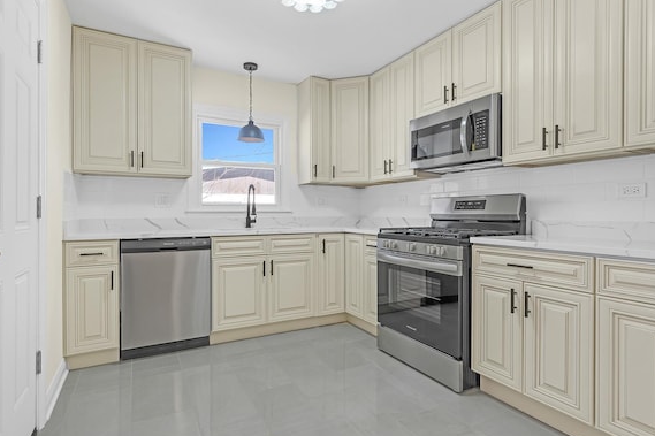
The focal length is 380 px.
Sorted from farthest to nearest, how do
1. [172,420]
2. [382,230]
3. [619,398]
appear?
[382,230]
[172,420]
[619,398]

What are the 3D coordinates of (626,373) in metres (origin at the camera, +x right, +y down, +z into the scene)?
(1.26, 0.66, 1.62)

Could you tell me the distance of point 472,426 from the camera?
6.35ft

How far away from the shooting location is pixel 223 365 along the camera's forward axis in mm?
2688

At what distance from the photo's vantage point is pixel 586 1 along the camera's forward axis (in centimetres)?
204

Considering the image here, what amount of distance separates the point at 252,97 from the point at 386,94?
1383 mm

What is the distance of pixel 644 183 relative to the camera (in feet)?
6.83

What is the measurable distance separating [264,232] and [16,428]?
79.9 inches

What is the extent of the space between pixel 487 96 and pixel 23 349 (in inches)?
116

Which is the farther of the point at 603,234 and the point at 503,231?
the point at 503,231

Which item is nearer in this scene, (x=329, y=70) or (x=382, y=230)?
(x=382, y=230)

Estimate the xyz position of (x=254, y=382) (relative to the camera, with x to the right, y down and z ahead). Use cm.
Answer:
(-47, 106, 241)

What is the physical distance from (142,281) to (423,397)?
6.95 ft

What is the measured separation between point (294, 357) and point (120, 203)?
2.00m

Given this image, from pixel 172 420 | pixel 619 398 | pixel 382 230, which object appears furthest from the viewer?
pixel 382 230

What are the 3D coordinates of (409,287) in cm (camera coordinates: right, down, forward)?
(59, 50, 272)

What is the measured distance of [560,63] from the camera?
7.09 ft

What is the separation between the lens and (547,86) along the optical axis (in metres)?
2.23

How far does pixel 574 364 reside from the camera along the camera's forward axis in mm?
1799

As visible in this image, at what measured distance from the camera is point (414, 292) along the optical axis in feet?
8.75

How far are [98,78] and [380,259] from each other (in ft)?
8.62

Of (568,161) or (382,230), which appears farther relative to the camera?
(382,230)

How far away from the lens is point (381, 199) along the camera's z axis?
4.14 meters
